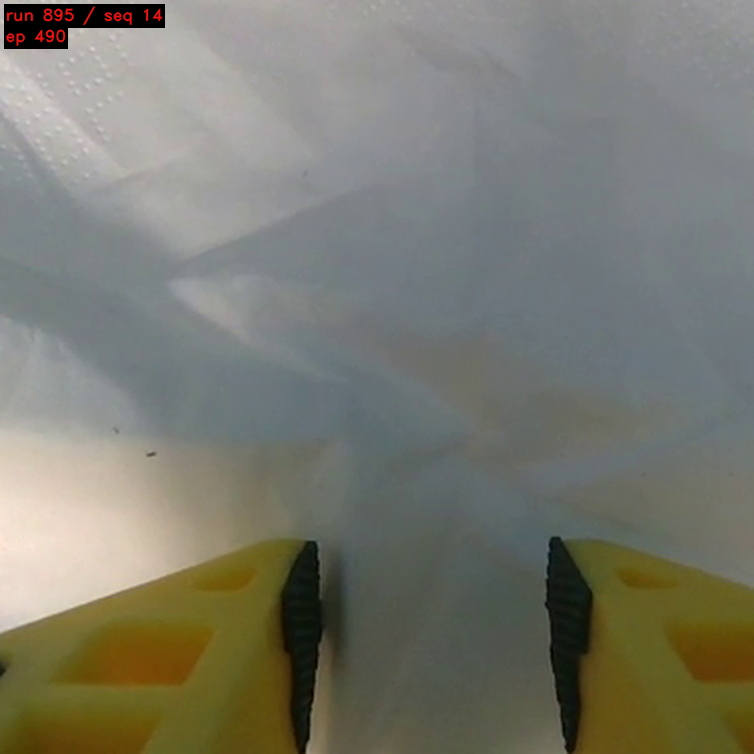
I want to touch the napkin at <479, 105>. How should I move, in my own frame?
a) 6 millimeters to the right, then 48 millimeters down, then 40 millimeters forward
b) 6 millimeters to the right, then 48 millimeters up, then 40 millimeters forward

b

